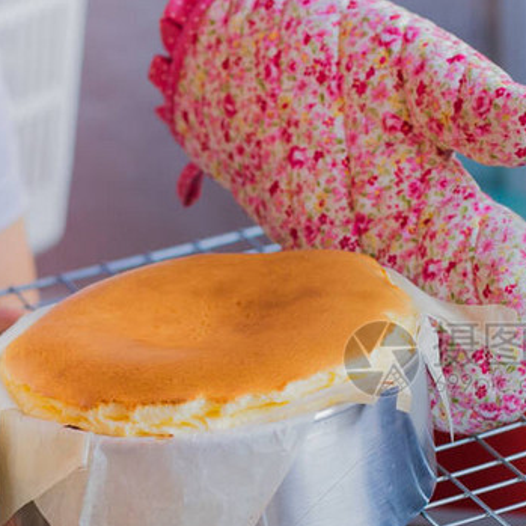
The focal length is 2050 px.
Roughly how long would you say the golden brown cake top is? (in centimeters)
18.2 cm
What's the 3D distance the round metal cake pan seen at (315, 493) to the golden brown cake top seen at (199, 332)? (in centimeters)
10.6 cm
